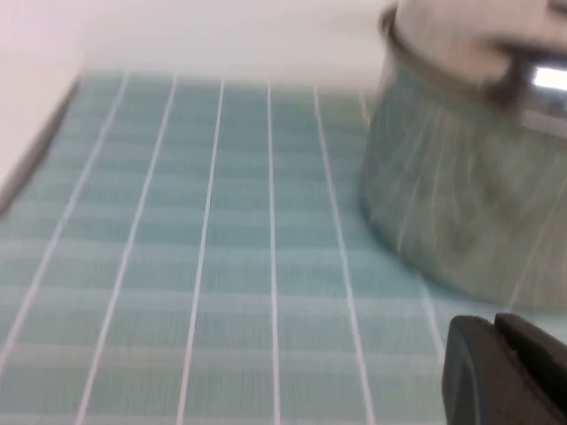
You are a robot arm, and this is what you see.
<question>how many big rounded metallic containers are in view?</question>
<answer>just one</answer>
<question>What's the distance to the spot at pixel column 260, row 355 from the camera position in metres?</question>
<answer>0.314 metres</answer>
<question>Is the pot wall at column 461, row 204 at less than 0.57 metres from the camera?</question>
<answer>Yes</answer>
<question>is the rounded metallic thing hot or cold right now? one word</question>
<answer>unknown</answer>
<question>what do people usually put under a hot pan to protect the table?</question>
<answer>a trivet</answer>
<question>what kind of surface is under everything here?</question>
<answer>greenish tiles with pale grout lines</answer>
